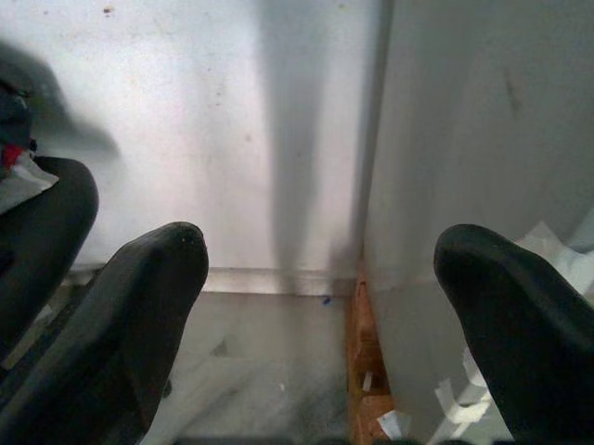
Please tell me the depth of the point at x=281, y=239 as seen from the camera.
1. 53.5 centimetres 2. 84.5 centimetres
2.
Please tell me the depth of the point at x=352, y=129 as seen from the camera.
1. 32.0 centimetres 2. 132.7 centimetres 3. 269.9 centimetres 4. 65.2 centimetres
4.
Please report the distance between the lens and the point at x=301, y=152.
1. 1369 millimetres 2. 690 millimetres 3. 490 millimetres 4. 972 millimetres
2.
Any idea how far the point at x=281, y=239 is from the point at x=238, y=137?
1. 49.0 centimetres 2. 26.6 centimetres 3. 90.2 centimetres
2.
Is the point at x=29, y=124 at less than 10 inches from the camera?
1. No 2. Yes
1.
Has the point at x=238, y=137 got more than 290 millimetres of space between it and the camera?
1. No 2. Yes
2.
